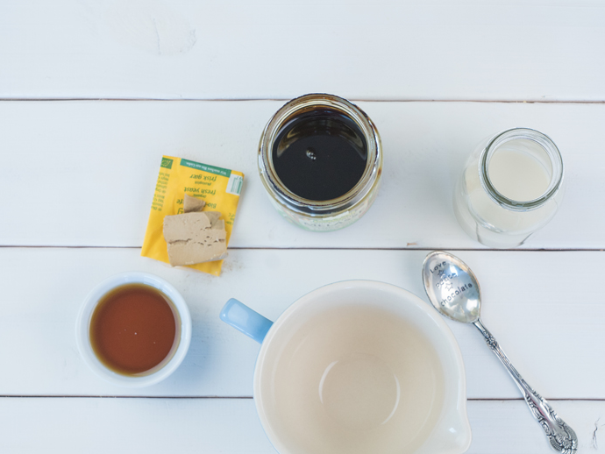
### Distance of the yellow yeast packet near (195, 187) from the lens?
39.3 cm.

### Estimate depth: the glass jar near (335, 203).
33.8 cm.

### Tell me how far into the scene the small white bowl near (86, 329) sits, measured from the camera.
36.5 cm.

### The glass jar near (335, 203) is how far from the glass milk bottle near (509, 187)?
10.8 cm.

### So how far away from us is the glass milk bottle near (509, 187) in this picture?
36.8 cm.

### Let me know the depth of the ornate silver spoon near (466, 308).
38.4 cm.

### Now find how far the ornate silver spoon near (466, 308) is from the small white bowl near (86, 329).
22.7 cm.

